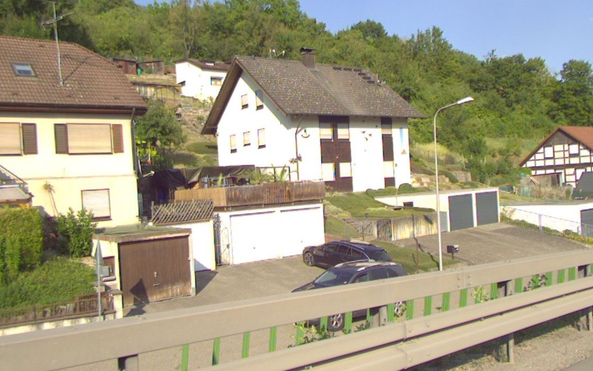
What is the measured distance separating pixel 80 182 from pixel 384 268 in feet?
43.3

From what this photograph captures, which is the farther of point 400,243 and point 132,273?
point 400,243

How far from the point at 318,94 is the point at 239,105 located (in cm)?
648

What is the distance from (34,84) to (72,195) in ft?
15.5

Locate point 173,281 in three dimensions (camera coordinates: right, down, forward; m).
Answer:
(-4.54, 3.42, 20.27)

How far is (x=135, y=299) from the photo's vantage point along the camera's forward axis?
19.4m

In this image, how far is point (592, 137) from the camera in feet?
213

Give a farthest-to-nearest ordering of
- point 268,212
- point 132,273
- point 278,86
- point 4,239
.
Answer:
point 278,86
point 268,212
point 132,273
point 4,239

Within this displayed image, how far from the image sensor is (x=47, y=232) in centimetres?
2102

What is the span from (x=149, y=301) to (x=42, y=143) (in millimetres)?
8039

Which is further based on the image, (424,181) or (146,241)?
(424,181)

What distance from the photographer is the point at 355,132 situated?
42.2m

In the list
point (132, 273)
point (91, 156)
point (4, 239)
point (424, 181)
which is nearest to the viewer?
point (4, 239)

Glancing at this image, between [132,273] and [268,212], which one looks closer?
[132,273]

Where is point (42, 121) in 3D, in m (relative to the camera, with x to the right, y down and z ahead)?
(-10.34, -2.53, 22.29)

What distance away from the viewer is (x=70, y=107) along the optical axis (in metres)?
22.6

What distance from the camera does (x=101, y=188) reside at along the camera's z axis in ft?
78.1

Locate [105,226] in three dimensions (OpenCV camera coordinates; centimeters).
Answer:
(-819, 170, 2352)

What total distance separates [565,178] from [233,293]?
56.2 m

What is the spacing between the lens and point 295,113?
3866 centimetres

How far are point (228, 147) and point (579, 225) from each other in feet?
84.3

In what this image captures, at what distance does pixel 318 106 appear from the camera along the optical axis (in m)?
39.4

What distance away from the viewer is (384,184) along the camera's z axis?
4400 cm
